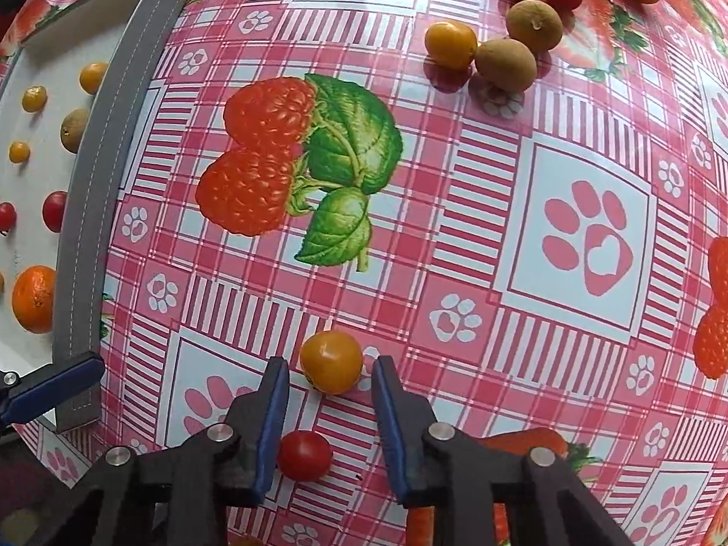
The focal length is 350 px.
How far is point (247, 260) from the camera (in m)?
0.141
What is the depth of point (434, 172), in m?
0.125
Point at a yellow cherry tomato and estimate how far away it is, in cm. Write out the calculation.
Pixel: (331, 355)
Endpoints: (315, 333), (351, 389)
Size in the image = √((351 − 315)² + (389 − 333)²) = 67 px
Actual size ≈ 2.3 cm
Distance from the camera = focal length × actual size / size in the image = 350 × 2.3 / 67 = 12.0 cm
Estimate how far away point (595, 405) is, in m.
0.105
